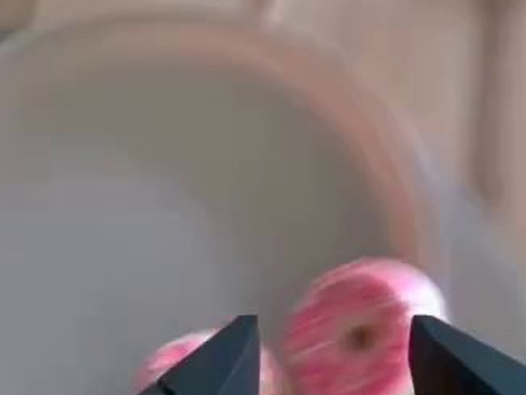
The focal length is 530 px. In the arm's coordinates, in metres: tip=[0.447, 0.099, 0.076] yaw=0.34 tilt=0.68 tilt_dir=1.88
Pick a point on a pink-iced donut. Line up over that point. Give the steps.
Pink-iced donut: pixel (346, 338)
Going straight down, the gripper lands at: (322, 362)
Gap right in the picture ≈ 0.007 m
Gap up in the picture ≈ 0.007 m
Picture right, in the arm's axes = (cos(yaw), sin(yaw)) = (cos(0.34), sin(0.34)) = (0.943, 0.333)
Picture up, in the arm's axes = (-sin(yaw), cos(yaw)) = (-0.333, 0.943)
Move = gap right × picture right + gap up × picture up = 0.007 × (0.943, 0.333) + 0.007 × (-0.333, 0.943) = (0.004, 0.009) m
Goal = tip + move = (0.447, 0.099) + (0.004, 0.009) = (0.451, 0.108) m
Length of the move = √(0.004² + 0.009²) = 0.010 m
Already lined up (within 0.02 m)? 0.010 < 0.02, so yes
